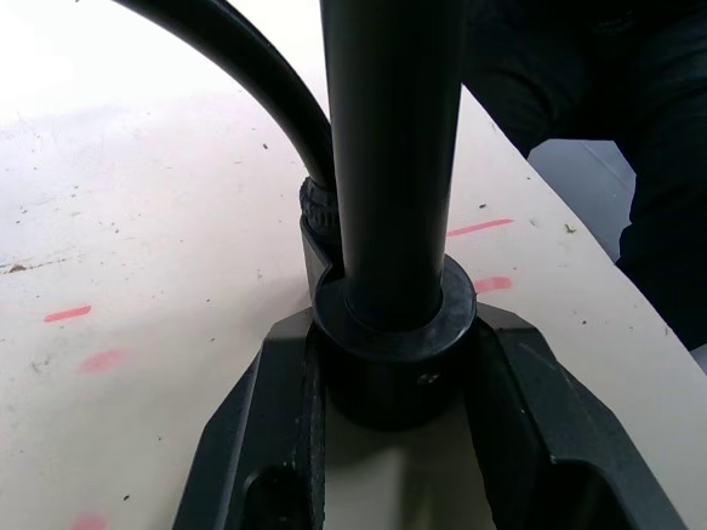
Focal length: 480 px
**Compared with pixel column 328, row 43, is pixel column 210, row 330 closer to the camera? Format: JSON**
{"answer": false}

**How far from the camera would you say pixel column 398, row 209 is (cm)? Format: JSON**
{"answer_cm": 6}

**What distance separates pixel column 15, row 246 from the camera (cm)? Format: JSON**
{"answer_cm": 13}

